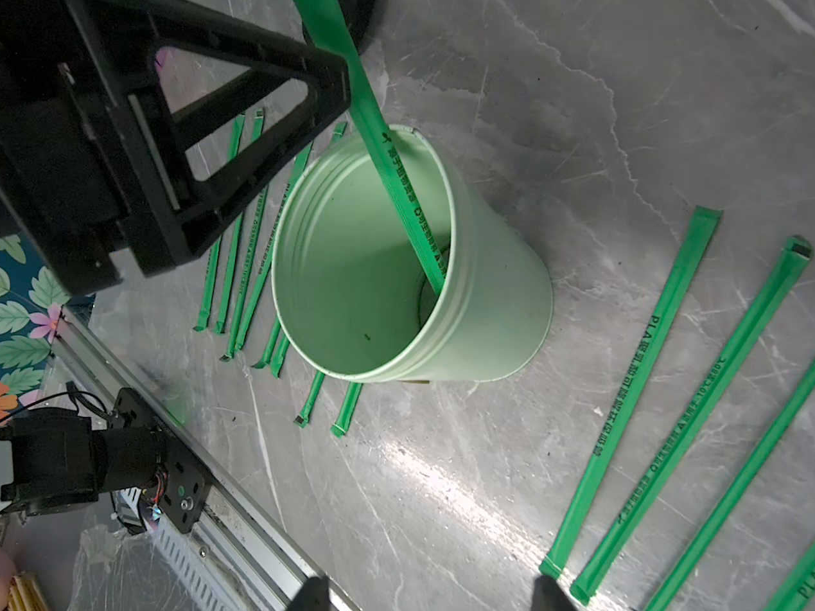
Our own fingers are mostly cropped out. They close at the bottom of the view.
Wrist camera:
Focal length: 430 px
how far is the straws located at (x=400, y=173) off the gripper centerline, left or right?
left by 8 mm
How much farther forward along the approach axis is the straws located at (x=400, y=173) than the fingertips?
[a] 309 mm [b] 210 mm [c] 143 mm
c
